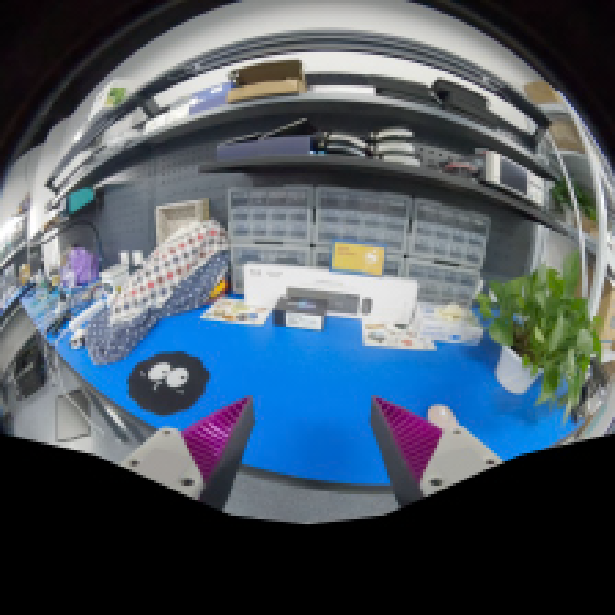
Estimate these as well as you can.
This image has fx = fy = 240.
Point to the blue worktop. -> (317, 385)
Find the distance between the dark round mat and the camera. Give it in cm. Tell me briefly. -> The distance between the lens and the dark round mat is 44.0 centimetres.
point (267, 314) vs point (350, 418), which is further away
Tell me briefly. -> Given point (267, 314) and point (350, 418), the farther one from the lens is point (267, 314).
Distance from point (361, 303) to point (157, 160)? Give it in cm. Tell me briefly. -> The straight-line distance between point (157, 160) and point (361, 303) is 114.5 centimetres.
